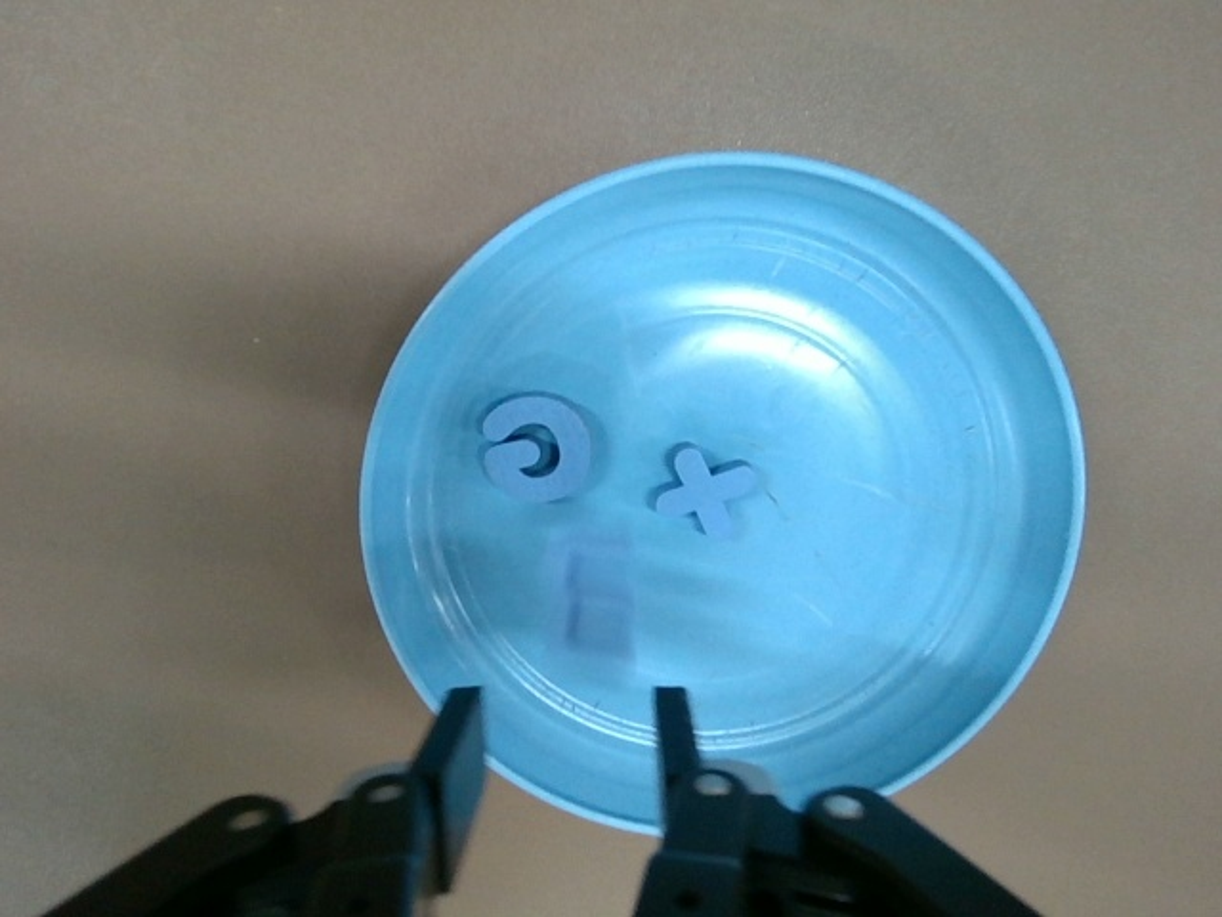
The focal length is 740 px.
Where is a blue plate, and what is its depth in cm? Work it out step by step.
Position in the image: (728, 434)
Opposite edges: (364, 543), (1078, 425)
Apparent size = √((1078 - 364)² + (543 - 425)²) = 724 px
Physical size ≈ 19.3 cm
Distance from the camera = focal length · physical size / apparent size = 740 · 19.3 / 724 = 19.7 cm
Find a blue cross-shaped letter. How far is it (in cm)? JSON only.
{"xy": [701, 491], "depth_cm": 21.4}
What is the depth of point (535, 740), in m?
0.23
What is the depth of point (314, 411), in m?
0.22
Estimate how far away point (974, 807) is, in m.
0.25
